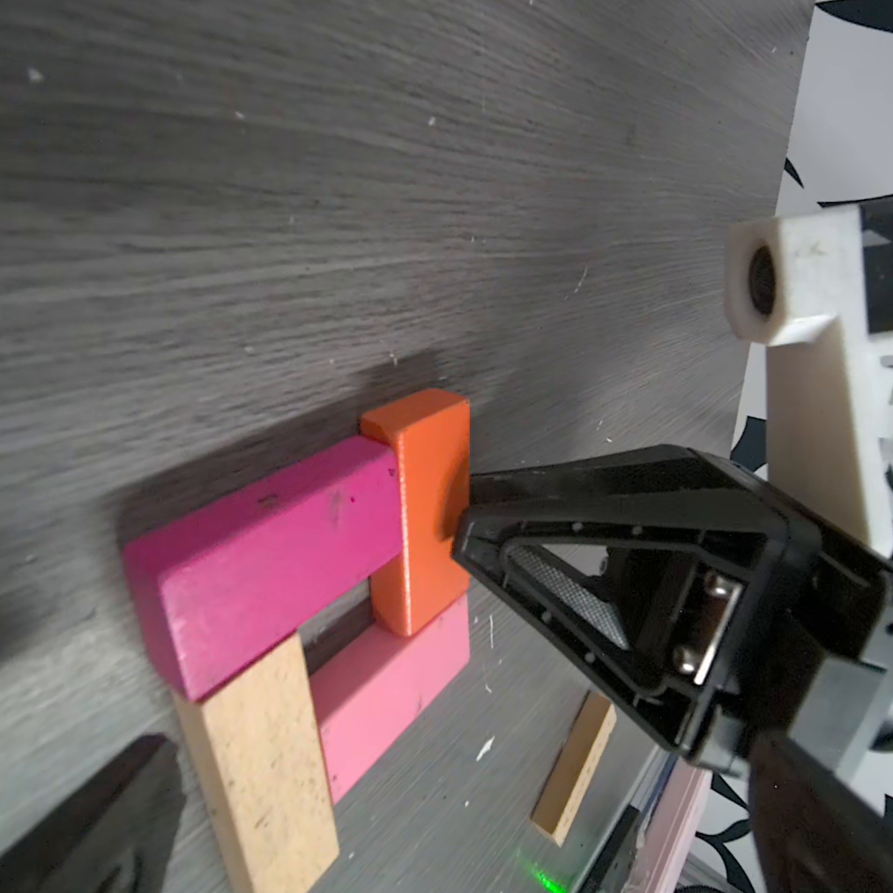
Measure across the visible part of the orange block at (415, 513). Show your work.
Actual span ≈ 6.5 cm
Opposite edges: (415, 392), (415, 634)
Span in the image = 634 − 392 = 242 px
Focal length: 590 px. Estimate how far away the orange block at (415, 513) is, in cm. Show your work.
Depth = focal length × actual span ÷ span in the image = 590 × 6.5 ÷ 242 = 15.8 cm
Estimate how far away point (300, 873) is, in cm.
15.3
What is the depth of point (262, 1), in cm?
10.9
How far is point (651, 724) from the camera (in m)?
0.155
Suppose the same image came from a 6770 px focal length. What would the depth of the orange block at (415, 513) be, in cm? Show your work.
Depth = focal length × actual span ÷ span in the image = 6770 × 6.5 ÷ 242 = 181.8 cm
